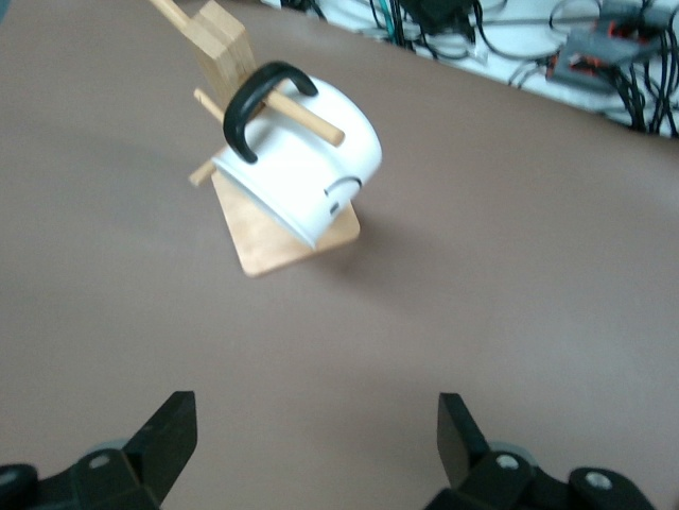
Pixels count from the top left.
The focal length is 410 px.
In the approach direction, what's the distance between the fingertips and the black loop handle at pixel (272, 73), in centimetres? 7.8
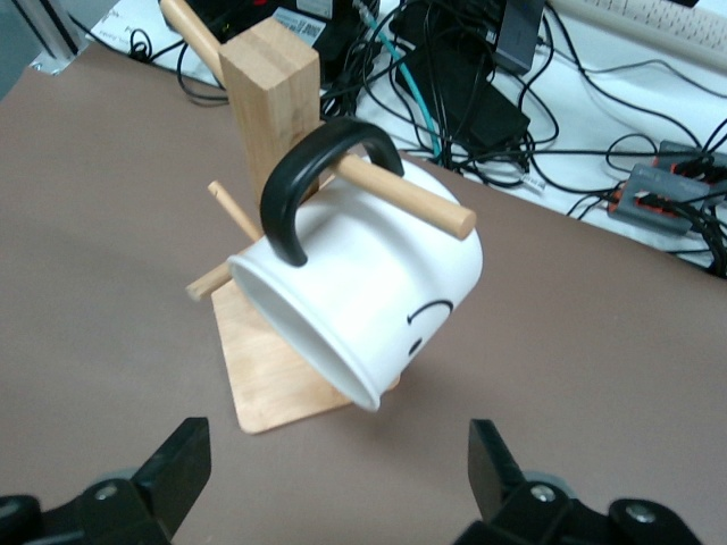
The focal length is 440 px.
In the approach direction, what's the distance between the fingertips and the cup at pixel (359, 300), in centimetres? 1.1
